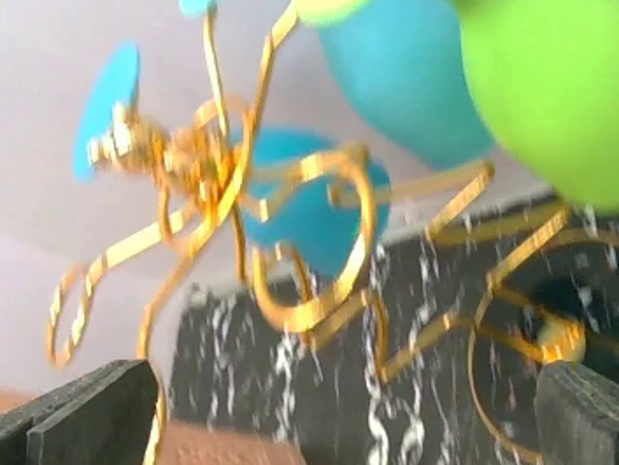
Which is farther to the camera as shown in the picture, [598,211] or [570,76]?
[598,211]

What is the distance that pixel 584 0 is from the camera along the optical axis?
0.842 feet

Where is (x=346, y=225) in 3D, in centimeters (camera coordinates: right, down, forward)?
(2.3, -0.4, 41.3)

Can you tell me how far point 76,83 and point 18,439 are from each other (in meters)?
0.497

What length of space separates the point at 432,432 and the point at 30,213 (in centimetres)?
50.5

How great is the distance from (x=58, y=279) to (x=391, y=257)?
1.481 ft

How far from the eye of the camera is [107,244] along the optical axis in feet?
2.747

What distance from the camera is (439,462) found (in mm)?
507

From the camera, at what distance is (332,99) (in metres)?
0.515

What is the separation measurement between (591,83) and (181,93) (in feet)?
1.178

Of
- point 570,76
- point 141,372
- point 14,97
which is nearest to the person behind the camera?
point 141,372

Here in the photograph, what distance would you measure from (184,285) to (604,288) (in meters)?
0.625

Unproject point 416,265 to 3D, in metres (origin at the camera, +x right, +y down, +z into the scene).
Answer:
(0.095, 0.030, 0.603)

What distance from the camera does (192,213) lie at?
301mm

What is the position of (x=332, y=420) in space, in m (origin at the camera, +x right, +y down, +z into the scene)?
(0.021, 0.172, 0.620)

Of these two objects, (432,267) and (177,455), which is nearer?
(177,455)

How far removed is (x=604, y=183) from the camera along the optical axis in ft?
0.937

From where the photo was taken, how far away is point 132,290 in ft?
3.047

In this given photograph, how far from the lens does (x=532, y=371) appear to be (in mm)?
448

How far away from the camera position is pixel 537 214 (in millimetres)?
512

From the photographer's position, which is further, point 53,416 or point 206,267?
point 206,267

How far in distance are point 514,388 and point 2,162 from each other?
51.5 cm

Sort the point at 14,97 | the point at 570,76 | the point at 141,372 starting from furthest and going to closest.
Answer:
1. the point at 14,97
2. the point at 570,76
3. the point at 141,372
